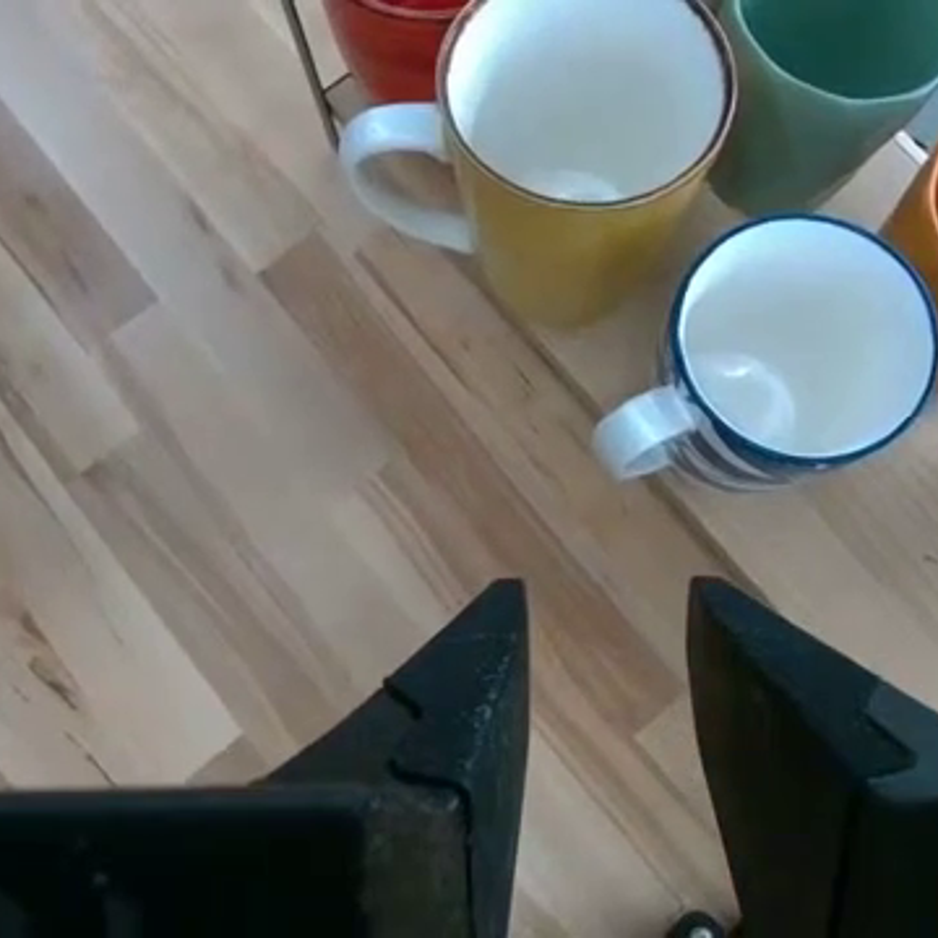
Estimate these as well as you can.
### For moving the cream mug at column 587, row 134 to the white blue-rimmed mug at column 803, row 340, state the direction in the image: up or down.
down

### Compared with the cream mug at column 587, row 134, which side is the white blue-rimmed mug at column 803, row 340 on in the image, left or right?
right

